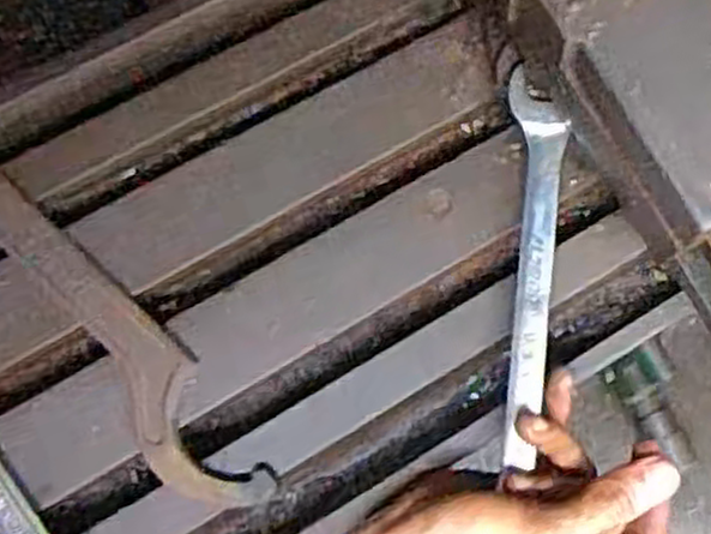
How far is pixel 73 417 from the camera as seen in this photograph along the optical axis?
452 millimetres

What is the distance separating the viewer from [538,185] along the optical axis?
42.1 cm

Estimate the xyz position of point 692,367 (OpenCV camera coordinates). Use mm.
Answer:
(225, 68, 600)

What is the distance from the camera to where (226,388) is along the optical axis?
445mm

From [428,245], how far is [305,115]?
91 millimetres

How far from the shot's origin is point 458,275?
1.538ft

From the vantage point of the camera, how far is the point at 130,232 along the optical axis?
467 millimetres

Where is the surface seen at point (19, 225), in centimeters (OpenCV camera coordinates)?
(-15.3, -2.1, 47.4)

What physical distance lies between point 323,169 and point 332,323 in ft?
0.245

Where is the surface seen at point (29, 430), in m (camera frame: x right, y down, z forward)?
(-0.139, 0.070, 0.451)

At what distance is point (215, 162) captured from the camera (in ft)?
1.552

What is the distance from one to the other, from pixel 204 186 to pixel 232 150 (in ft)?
0.072

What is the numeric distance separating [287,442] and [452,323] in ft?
0.298

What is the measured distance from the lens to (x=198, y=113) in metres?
0.479

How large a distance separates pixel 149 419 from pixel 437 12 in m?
0.242

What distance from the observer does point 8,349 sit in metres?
0.459

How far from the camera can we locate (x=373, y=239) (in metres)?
0.455

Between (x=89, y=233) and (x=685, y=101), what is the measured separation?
0.282 meters
